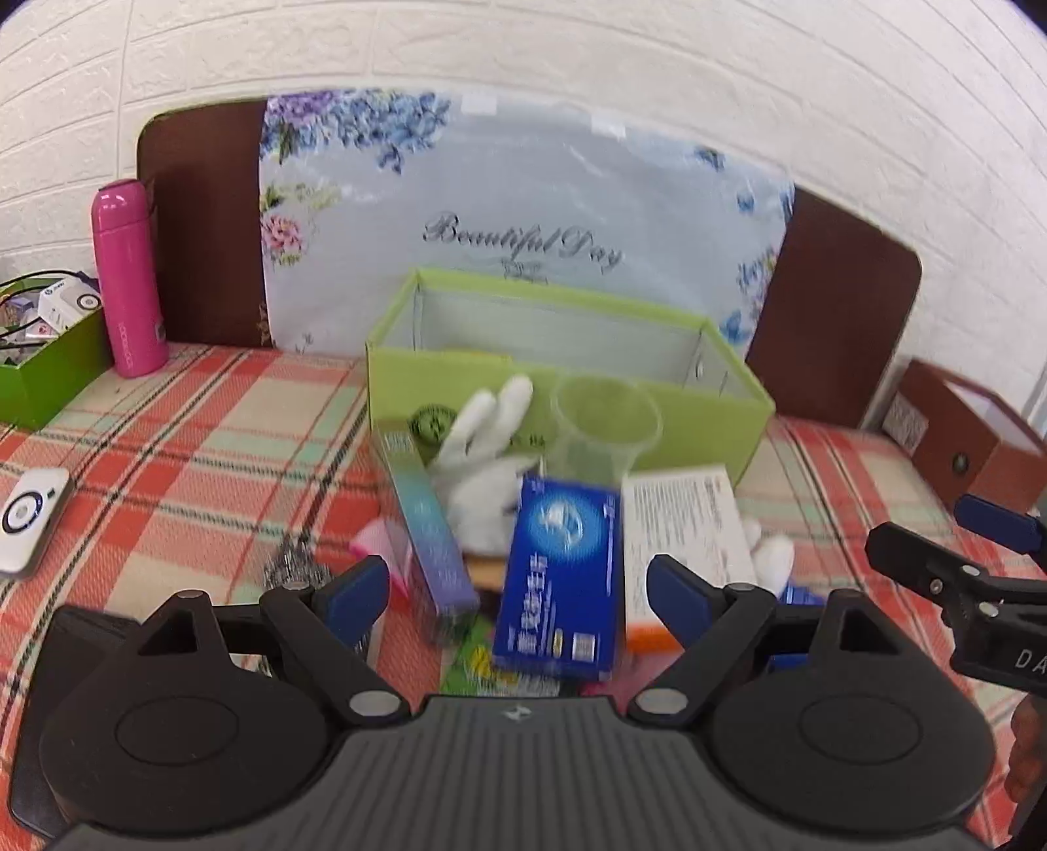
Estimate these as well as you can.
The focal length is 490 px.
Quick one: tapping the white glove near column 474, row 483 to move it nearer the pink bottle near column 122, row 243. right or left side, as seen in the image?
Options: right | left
right

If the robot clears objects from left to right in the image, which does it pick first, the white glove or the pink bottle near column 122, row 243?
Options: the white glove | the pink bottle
the pink bottle

